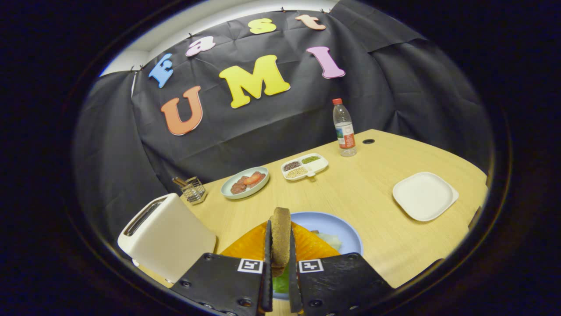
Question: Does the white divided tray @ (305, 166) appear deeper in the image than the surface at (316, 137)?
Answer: no

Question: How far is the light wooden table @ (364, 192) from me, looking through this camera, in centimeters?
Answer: 28.2 centimeters

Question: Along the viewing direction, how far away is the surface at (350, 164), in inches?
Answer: 17.2 inches

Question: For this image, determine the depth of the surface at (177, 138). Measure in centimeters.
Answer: 70.7 centimeters

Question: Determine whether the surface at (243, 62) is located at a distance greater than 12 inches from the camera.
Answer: yes

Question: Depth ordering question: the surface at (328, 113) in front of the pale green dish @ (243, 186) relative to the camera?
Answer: no

